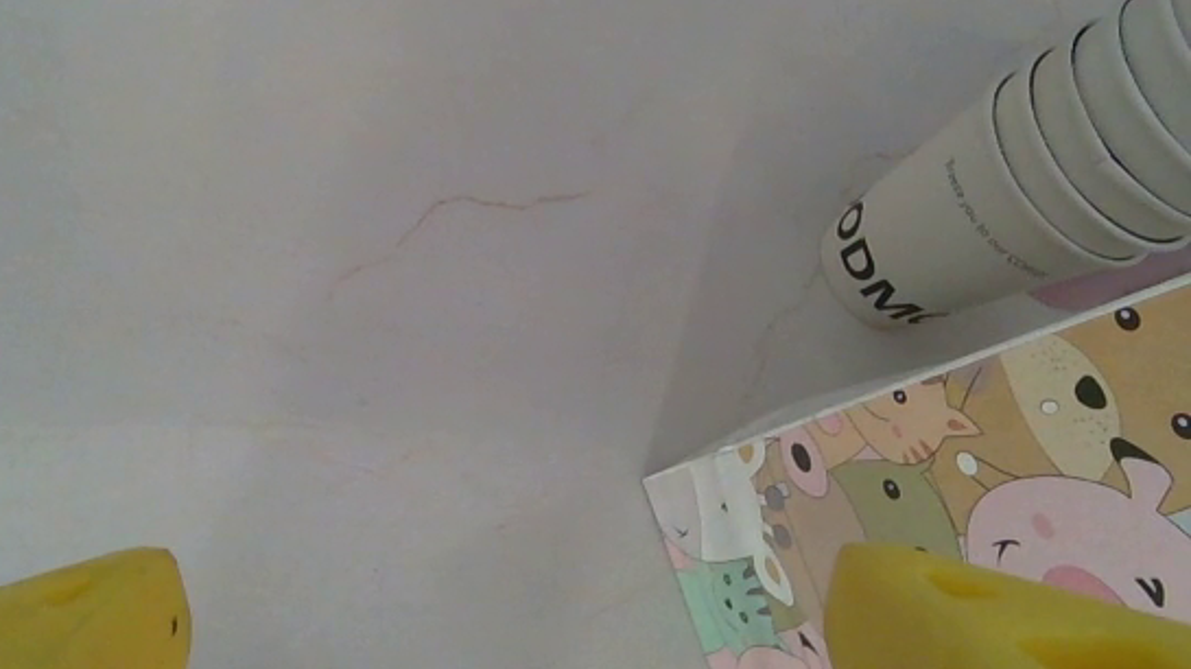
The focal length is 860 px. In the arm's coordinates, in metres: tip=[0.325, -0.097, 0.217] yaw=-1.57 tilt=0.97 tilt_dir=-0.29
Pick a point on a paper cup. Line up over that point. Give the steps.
Paper cup: pixel (945, 237)
Where the gripper would land: (258, 662)
Gap right in the image ≈ 0.243 m
Gap up in the image ≈ 0.153 m
Image right, in the arm's axes = (cos(yaw), sin(yaw)) = (cos(-1.57), sin(-1.57)) = (0.001, -1.000)
Image up, in the arm's axes = (-sin(yaw), cos(yaw)) = (1.000, 0.001)
Move = gap right × image right + gap up × image up = 0.243 × (0.001, -1.000) + 0.153 × (1.000, 0.001) = (0.153, -0.243) m
Goal = tip + move = (0.325, -0.097) + (0.153, -0.243) = (0.478, -0.340) m
Distance to move = √(0.153² + (-0.243)²) = 0.287 m
Lined up to begin with (within 0.02 m)? 0.287 ≥ 0.02, so no
